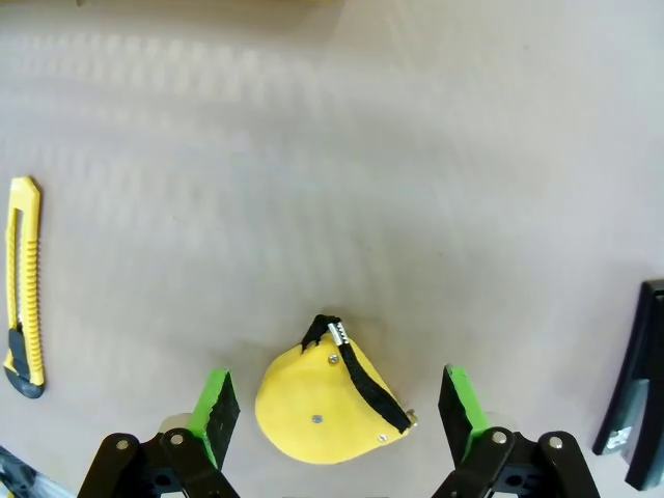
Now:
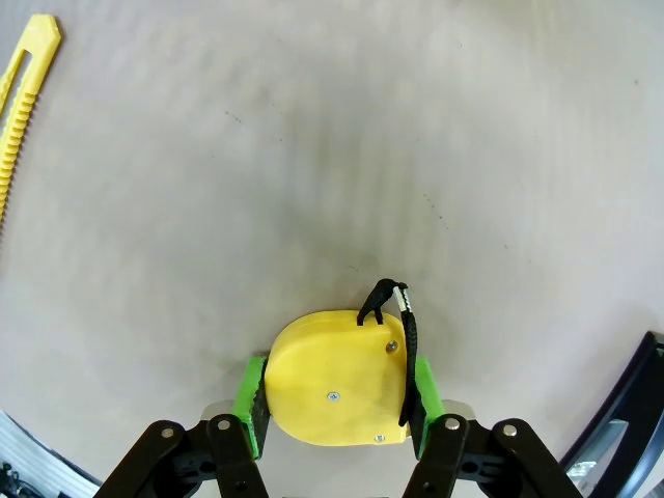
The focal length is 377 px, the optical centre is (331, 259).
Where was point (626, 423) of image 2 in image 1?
[647, 382]
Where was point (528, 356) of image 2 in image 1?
[512, 344]
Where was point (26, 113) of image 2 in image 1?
[33, 256]
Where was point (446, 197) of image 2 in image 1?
[370, 230]
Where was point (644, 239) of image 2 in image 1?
[598, 193]
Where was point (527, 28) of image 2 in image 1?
[393, 50]
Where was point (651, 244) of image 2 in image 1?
[608, 195]
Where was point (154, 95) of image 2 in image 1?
[120, 221]
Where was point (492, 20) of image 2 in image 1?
[357, 59]
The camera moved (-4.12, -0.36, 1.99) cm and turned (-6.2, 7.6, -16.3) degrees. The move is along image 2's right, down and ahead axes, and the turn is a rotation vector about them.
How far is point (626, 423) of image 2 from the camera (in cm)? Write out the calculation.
Same point in image 1: (647, 382)
Lens distortion: too large to triangulate
Depth ≈ 15.6 cm
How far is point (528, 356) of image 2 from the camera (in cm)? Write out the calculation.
Same point in image 1: (512, 344)
Lens distortion: too large to triangulate
Depth ≈ 15.9 cm
